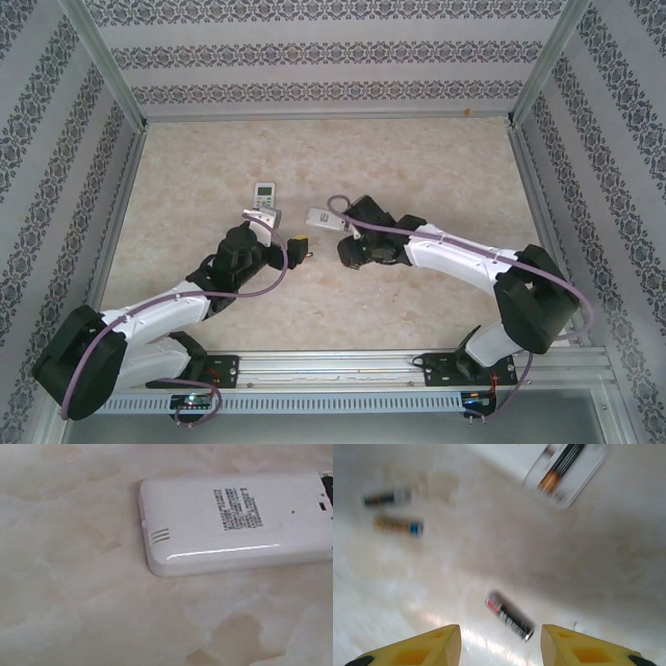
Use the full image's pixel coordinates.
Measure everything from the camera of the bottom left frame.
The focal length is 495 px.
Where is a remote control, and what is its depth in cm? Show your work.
Location: (243, 521)
Endpoints: (254, 474), (264, 566)
Apparent size = √((264 − 254)² + (566 − 474)²) = 93 px
Real size ≈ 5.1 cm
Depth = focal length × real size / apparent size = 495 × 5.1 / 93 = 27.1 cm
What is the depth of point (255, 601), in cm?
24.2
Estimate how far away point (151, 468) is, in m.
0.28
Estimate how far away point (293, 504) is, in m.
0.26
